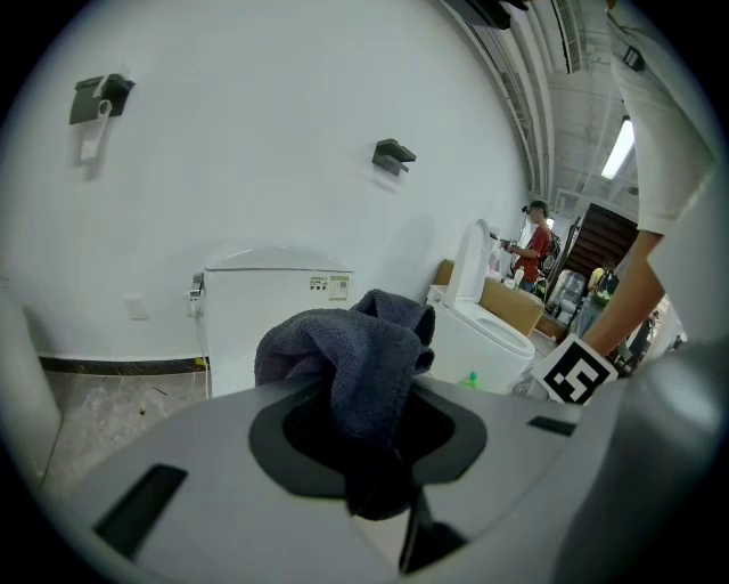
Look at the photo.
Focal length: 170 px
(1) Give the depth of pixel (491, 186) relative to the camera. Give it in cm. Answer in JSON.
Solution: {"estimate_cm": 135.8}
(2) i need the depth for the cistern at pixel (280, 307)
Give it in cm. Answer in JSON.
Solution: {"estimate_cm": 38.2}
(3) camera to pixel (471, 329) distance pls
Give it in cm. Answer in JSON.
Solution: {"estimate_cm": 76.4}
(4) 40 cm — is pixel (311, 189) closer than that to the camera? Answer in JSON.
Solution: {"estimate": false}
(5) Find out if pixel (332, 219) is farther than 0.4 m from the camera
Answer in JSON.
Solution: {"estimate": true}
